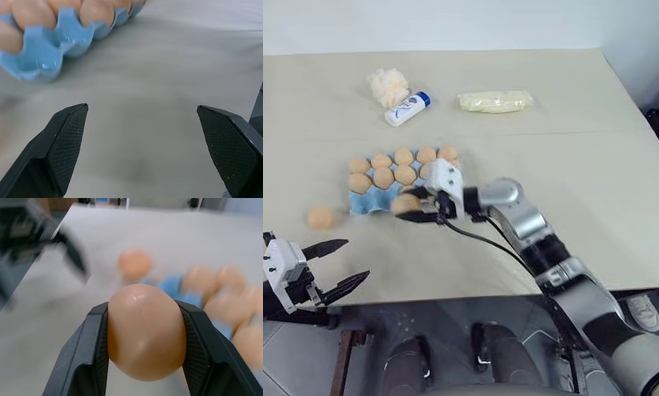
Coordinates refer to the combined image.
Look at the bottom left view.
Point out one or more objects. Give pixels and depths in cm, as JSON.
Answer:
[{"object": "tan-orange egg", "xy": [144, 331], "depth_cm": 7.1}]

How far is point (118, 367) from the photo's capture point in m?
0.079

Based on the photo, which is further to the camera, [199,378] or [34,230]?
[34,230]

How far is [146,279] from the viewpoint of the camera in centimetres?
27.2

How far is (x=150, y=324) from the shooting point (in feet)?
0.236

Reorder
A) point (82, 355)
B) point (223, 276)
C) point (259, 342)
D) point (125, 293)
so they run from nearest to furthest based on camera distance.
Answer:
point (82, 355) < point (125, 293) < point (259, 342) < point (223, 276)

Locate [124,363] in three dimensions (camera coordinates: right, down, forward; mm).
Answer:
(-3, 28, 74)

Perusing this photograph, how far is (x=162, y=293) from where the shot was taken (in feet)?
0.283

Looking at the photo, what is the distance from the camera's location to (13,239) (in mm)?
176

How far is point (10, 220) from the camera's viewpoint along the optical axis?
0.540 ft

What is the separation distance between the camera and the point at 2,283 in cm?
15.4

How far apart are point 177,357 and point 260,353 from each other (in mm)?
103

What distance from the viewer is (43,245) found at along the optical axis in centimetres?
20.1

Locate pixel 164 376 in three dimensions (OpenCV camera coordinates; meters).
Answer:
(0.014, 0.034, 0.076)

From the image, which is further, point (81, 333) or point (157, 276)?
point (157, 276)

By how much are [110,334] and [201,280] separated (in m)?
0.160
